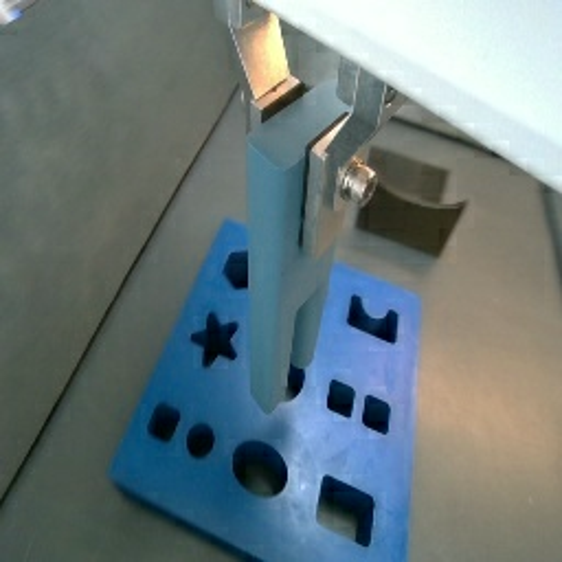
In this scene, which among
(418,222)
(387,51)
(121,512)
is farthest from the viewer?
(418,222)

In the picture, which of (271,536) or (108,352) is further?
(108,352)

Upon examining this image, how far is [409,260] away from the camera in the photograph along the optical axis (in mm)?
458

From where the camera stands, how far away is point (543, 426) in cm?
36.2

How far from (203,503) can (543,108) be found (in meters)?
0.266

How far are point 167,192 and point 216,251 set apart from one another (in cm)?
13.8

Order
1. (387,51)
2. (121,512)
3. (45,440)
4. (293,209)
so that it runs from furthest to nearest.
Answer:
1. (45,440)
2. (121,512)
3. (293,209)
4. (387,51)

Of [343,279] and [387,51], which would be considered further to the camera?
[343,279]

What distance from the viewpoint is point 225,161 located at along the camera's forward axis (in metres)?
0.522

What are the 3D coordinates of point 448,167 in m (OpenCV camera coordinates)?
(0.288, -0.143, 0.564)

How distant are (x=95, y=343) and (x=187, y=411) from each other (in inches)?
5.63

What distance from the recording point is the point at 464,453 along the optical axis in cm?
34.2

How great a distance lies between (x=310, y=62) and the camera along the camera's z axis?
62.6 centimetres

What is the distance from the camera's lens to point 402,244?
47.1cm

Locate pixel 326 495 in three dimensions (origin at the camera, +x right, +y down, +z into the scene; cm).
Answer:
(4.5, 13.8, 29.7)

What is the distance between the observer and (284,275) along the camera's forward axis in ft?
0.492

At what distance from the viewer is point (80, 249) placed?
361mm

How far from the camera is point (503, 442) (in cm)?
35.1

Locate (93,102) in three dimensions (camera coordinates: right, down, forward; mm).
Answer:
(-210, -158, 396)

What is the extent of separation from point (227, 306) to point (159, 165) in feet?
0.685

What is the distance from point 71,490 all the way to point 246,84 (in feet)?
1.007

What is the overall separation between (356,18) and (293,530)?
10.05 inches
